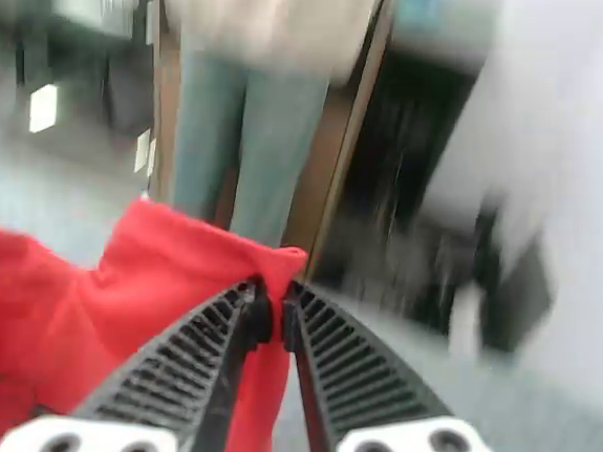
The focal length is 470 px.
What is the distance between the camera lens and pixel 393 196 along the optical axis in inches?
72.73

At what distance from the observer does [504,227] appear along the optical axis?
1.484m

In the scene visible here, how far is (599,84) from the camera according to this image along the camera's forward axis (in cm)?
119.3

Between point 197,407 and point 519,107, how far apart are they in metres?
1.651

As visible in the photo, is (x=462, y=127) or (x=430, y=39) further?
(x=462, y=127)

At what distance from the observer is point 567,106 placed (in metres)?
1.320

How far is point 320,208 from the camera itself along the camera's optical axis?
4.385 feet

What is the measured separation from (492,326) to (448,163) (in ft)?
2.381

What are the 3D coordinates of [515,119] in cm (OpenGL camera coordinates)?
(68.7, 34.4, -153.3)

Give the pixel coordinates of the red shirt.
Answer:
(158,280)

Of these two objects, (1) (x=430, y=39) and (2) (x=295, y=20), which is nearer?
(2) (x=295, y=20)

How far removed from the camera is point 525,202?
4.571ft

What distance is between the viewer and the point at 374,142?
68.78 inches

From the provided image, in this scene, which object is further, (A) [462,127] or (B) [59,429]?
(A) [462,127]

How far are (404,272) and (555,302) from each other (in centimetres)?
56.0

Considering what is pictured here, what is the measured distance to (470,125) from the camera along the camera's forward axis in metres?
1.666

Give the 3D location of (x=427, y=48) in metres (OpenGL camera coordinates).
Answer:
(0.388, 0.547, -1.464)

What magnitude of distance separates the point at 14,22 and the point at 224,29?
147.5 centimetres
